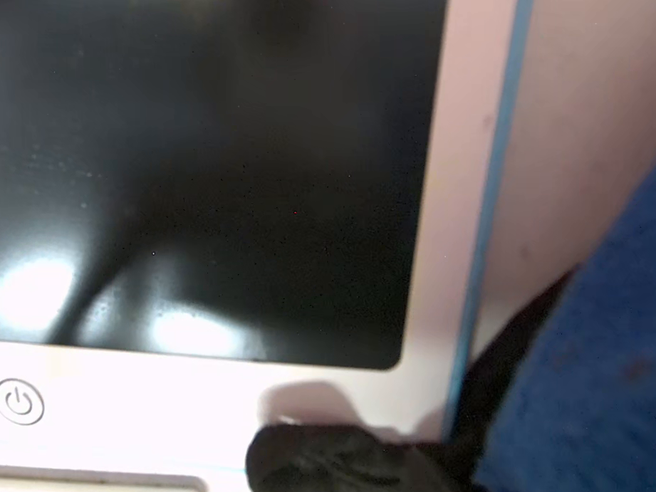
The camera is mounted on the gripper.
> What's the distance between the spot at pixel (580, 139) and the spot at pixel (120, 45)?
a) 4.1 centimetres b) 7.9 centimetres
b
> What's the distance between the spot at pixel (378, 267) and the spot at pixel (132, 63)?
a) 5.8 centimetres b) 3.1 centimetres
a
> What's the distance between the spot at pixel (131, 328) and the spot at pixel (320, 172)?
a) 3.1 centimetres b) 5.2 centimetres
b
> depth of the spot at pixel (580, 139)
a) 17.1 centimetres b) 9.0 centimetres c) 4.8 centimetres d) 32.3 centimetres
b
